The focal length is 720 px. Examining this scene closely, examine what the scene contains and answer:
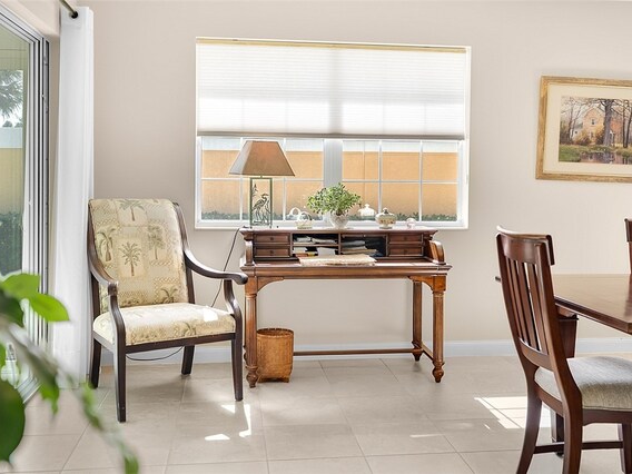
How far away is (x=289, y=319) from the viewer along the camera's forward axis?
4.85 m

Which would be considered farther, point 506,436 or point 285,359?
point 285,359

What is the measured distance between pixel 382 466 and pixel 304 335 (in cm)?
193

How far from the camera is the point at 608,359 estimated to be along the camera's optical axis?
2.77 meters

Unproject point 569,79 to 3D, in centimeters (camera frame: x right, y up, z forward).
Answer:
(175, 109, 492)

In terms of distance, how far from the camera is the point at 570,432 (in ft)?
7.63

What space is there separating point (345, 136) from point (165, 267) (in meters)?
1.50

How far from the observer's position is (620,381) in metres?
2.42

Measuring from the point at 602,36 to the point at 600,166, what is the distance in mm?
908

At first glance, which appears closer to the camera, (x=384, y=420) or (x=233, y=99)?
(x=384, y=420)

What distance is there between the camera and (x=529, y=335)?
2.53 metres

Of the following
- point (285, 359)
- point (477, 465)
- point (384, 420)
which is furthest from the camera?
point (285, 359)

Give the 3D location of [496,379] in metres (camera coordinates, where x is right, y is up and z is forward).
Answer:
(1.11, -0.88, 4.36)

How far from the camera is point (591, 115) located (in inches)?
196

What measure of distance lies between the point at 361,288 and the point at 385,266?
0.69 meters

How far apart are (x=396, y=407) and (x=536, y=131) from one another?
7.53 feet

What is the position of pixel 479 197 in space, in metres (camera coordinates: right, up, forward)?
(1.13, 0.27, 4.95)

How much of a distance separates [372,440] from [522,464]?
0.77 meters

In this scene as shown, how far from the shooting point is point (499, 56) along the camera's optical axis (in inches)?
193

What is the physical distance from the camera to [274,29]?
4701 mm

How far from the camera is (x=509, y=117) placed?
493 cm

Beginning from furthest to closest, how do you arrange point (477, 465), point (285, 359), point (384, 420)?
point (285, 359)
point (384, 420)
point (477, 465)

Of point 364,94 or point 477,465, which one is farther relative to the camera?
point 364,94
